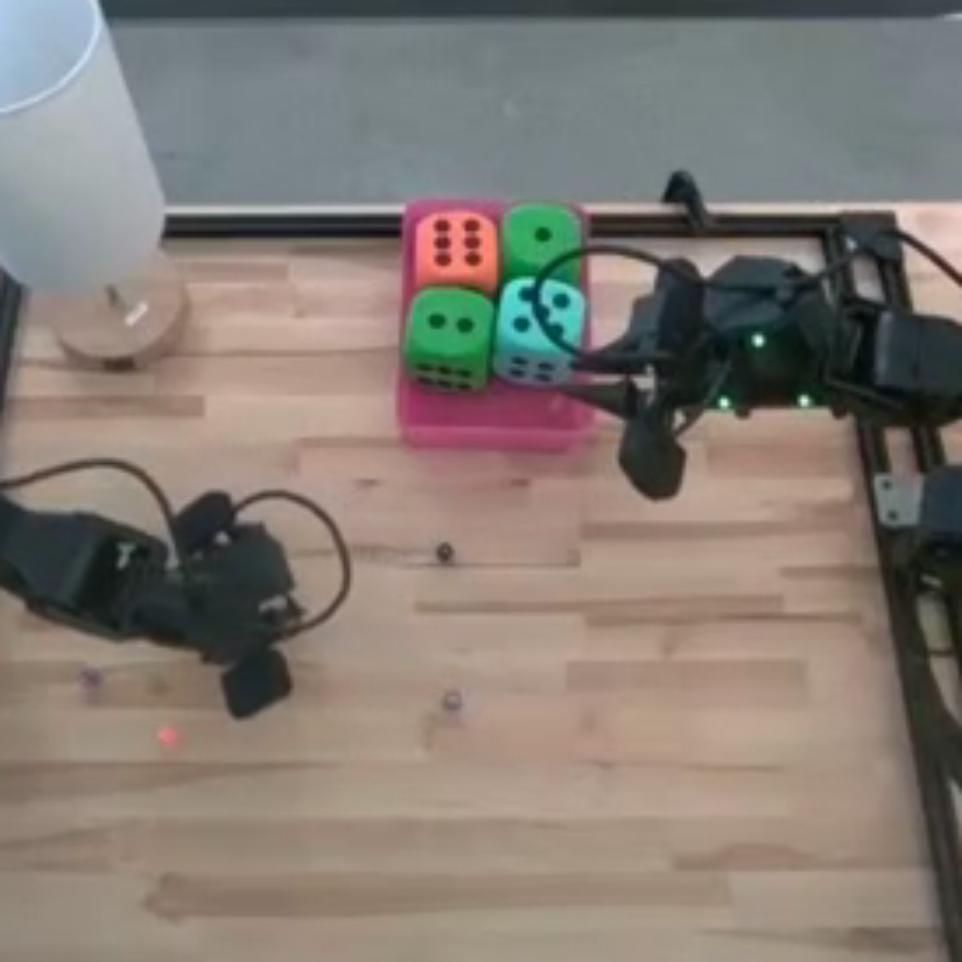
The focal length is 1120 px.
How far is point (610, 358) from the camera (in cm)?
89.4
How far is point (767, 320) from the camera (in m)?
0.723
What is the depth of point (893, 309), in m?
0.765
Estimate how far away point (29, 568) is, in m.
0.774
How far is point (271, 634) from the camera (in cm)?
93.0
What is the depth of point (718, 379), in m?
0.804
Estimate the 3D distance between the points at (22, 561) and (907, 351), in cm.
61.7
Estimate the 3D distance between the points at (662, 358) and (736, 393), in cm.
7.1
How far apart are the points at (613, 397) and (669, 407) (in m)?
0.043
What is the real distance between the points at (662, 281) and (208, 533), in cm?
43.1
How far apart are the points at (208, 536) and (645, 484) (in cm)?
37.2
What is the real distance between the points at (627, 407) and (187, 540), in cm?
39.5
